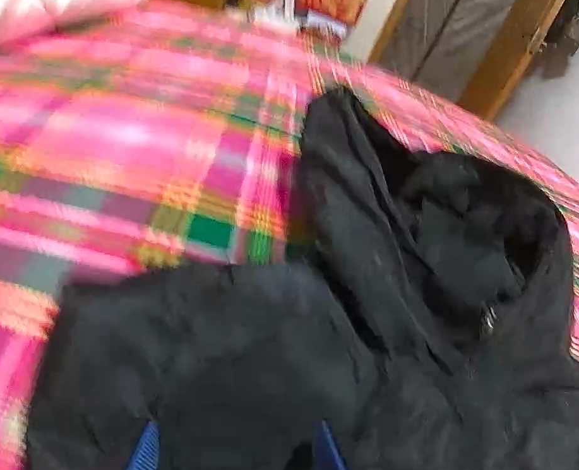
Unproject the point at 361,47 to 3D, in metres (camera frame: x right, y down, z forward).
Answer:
(0.508, -1.283, 2.370)

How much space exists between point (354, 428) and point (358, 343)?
5.5 centimetres

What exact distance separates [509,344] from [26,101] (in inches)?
19.90

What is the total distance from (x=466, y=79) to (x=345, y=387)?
3.165 metres

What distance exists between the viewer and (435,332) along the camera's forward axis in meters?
0.234

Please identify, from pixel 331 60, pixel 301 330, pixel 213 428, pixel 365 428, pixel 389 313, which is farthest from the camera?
pixel 331 60

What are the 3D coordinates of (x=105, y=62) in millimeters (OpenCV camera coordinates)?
(-246, -263, 473)

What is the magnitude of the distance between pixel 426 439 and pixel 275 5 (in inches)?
92.19

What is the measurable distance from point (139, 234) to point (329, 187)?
0.448ft

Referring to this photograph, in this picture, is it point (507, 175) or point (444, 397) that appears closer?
point (444, 397)

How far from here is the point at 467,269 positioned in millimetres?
280

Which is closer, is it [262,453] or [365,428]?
[262,453]

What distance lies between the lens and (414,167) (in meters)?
0.365

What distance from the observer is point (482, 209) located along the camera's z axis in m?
0.363

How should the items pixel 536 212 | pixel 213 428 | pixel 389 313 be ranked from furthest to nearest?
pixel 536 212, pixel 389 313, pixel 213 428

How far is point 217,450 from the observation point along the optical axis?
0.128m

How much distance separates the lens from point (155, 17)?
741 mm

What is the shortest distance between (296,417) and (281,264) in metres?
0.098

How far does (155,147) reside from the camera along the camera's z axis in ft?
1.092

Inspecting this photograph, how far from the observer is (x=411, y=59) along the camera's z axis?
8.613 feet

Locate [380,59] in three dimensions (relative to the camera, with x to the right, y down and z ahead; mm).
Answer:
(685, -1310, 2597)

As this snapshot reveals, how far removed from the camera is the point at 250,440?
0.137 m
